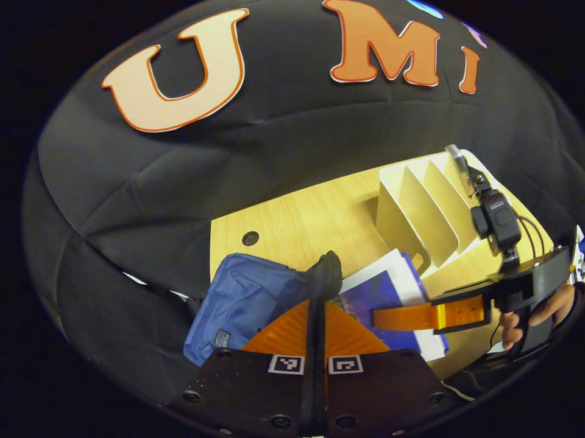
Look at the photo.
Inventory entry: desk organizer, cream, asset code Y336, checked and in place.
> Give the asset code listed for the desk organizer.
Y336
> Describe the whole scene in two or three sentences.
A pale wooden desk stands against black fabric, with a blue fabric bag, some blue and white papers or folders and a cream divided organizer on it. Large letters, including U, M and I, are mounted on the fabric above. Black gripper hardware with orange fingers is in the foreground, and a hand holds a similar device on the right.
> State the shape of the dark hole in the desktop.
The hole is round.
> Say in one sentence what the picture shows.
It is a fisheye view of a light wooden desk with a blue bag and a cream organizer on it, seen past grippers with orange fingers.
> Depth reading at pixel (374,225)? Roughly is fine. Spell it out.
fifty-three centimetres
